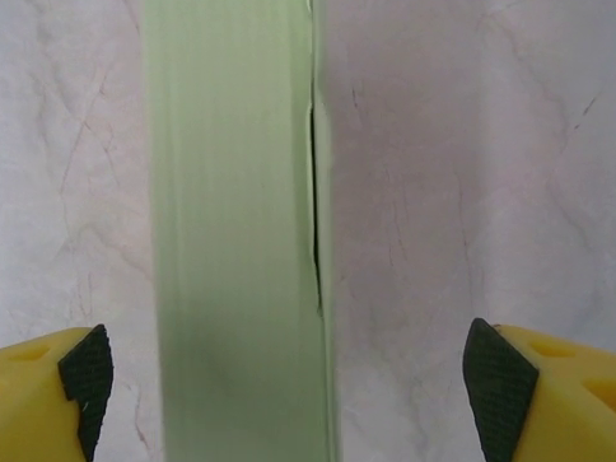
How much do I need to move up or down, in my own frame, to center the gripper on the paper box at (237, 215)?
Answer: Up: 1.2 cm
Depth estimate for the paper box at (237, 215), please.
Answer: 11.4 cm
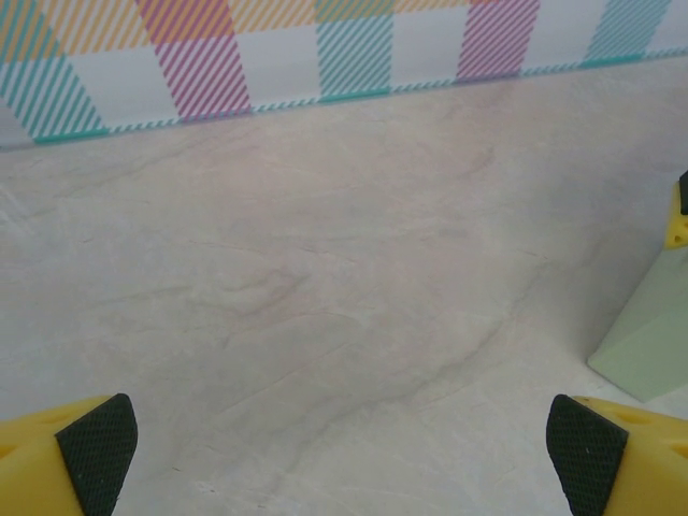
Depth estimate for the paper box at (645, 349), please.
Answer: 25.1 cm
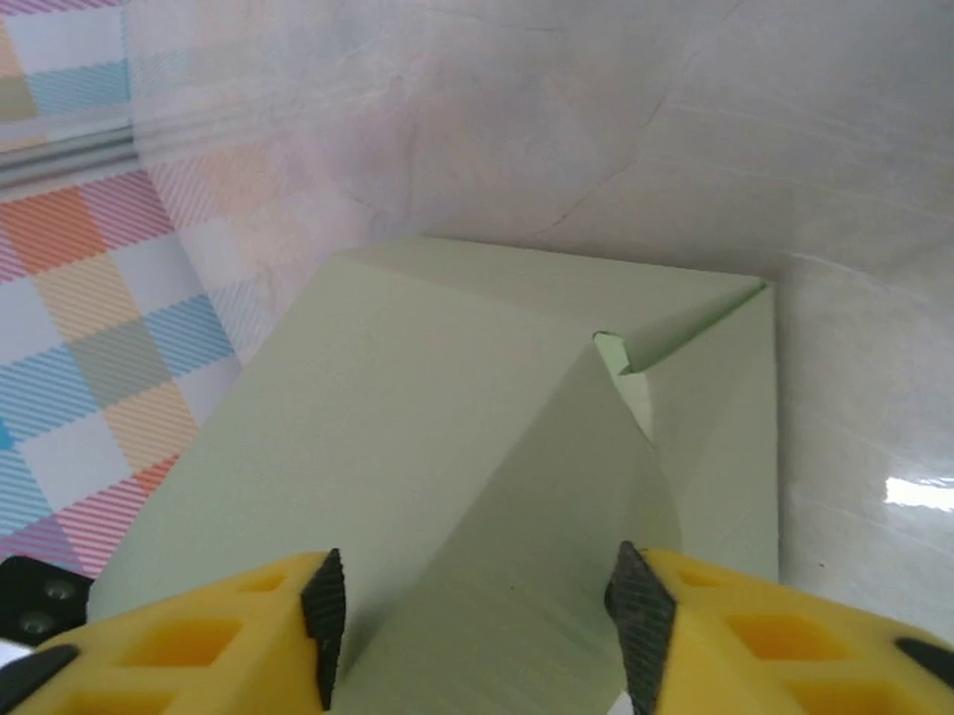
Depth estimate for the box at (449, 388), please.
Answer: 12.4 cm
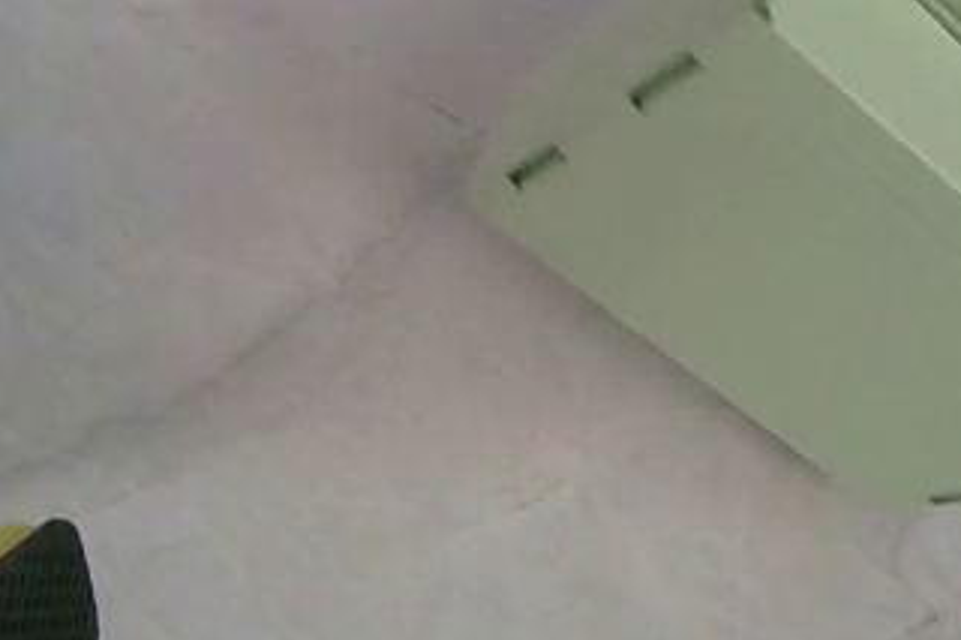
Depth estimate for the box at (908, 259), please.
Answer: 24.6 cm
